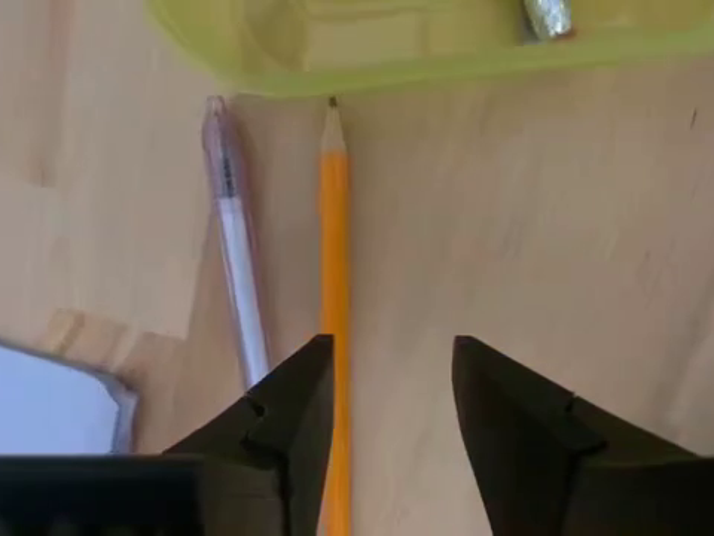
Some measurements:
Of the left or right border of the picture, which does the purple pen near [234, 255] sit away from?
Right.
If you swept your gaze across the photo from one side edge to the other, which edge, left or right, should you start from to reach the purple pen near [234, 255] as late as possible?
Right.
